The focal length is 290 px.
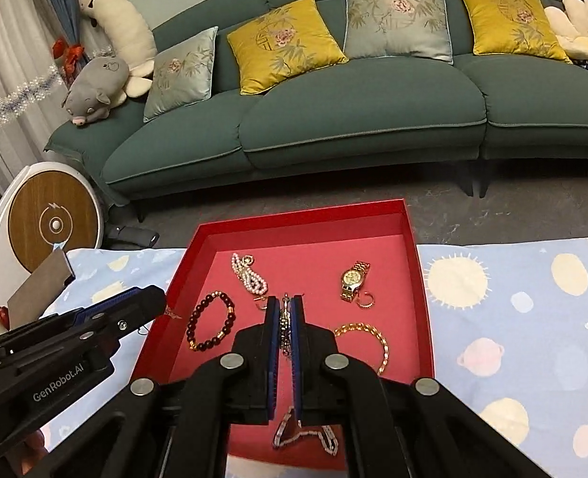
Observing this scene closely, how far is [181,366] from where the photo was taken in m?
0.260

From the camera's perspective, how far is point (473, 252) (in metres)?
0.262

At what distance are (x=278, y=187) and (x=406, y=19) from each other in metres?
0.845

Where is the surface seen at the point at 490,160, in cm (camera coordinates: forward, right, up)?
(73.7, 61.4, 23.8)

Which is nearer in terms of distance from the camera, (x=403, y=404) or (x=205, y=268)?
(x=403, y=404)

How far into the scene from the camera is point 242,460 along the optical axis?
0.598ft

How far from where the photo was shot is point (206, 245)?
35.3 centimetres

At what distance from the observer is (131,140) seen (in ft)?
3.428

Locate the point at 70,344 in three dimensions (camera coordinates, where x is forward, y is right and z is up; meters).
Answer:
(0.082, -0.085, -0.042)

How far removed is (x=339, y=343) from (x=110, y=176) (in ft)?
3.908

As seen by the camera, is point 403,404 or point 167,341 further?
point 167,341

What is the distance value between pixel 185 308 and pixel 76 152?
3.875 ft

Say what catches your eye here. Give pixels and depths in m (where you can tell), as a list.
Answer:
- watch [353,281]: 0.270 m
- earring [285,328]

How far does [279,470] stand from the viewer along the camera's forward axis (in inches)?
6.75

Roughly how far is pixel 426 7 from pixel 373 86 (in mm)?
475

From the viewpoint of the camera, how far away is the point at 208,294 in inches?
12.71

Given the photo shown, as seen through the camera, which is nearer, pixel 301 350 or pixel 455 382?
pixel 301 350

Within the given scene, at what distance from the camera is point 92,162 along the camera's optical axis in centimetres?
103.2
